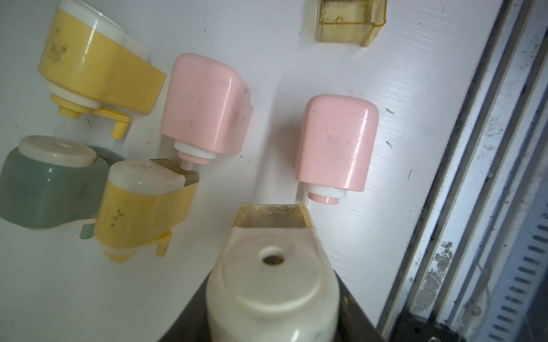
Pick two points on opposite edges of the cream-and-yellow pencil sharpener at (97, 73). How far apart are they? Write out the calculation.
True size ≈ 8.5 cm
Edge pixels: (78, 118), (119, 25)
Size in pixels = √((119 - 78)² + (118 - 25)²) = 102 px
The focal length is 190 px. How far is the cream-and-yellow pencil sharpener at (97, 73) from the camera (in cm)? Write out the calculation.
Depth = focal length · true size / size in pixels = 190 · 8.5 / 102 = 15.8 cm
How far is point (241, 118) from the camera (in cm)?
17.6
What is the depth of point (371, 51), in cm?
20.1
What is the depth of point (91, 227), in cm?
21.8
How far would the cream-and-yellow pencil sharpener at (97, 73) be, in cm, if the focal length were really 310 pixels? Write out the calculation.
Depth = focal length · true size / size in pixels = 310 · 8.5 / 102 = 25.8 cm
